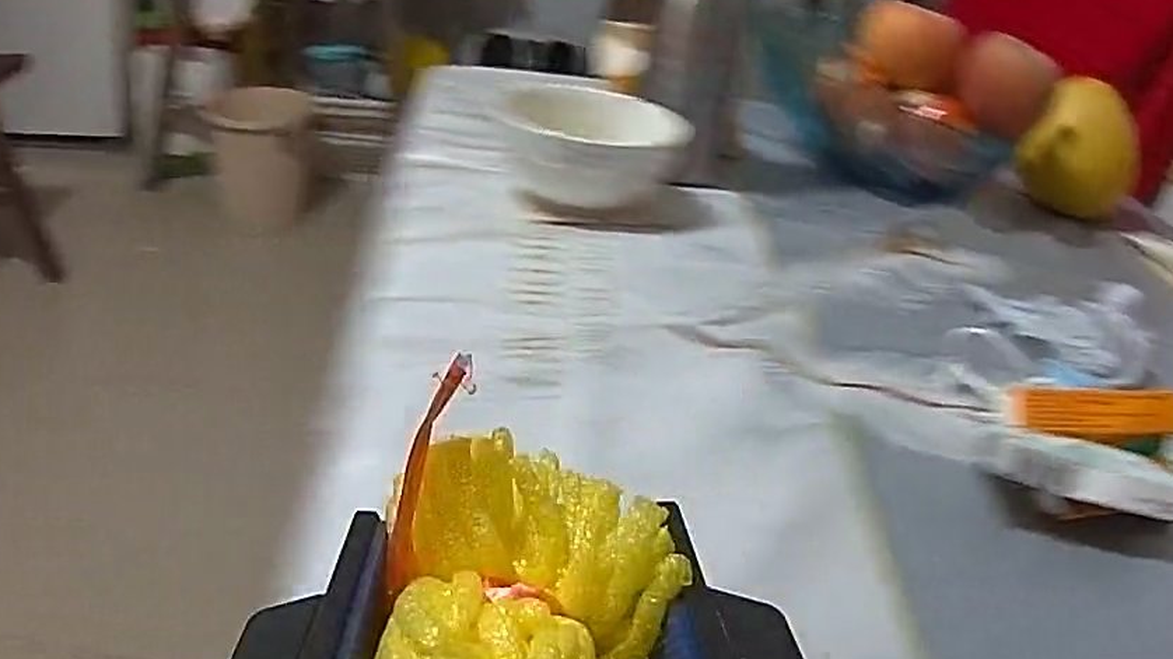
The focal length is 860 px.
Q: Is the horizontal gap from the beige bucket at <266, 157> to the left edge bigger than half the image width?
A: no
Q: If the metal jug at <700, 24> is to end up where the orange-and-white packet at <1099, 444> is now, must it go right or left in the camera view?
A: right
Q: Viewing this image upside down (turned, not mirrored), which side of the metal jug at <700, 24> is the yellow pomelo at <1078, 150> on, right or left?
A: left
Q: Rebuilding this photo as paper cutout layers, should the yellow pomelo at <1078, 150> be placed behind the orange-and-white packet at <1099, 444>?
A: yes
